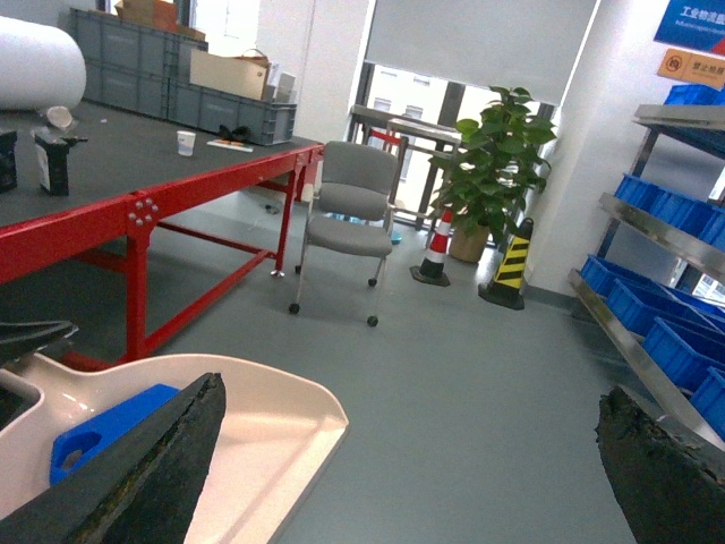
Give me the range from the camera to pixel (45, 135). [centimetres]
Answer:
Pixel (45, 135) sits about 105.8 cm away.
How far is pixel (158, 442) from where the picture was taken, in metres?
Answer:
The camera is 0.076 m from pixel (158, 442).
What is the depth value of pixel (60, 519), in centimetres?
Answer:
6.4 cm, roughly.
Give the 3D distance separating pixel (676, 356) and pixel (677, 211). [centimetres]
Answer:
It comes to 70.6 cm.
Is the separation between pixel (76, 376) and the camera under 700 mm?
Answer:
yes
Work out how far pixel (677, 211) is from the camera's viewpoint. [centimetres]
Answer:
Looks like 214.0 cm.
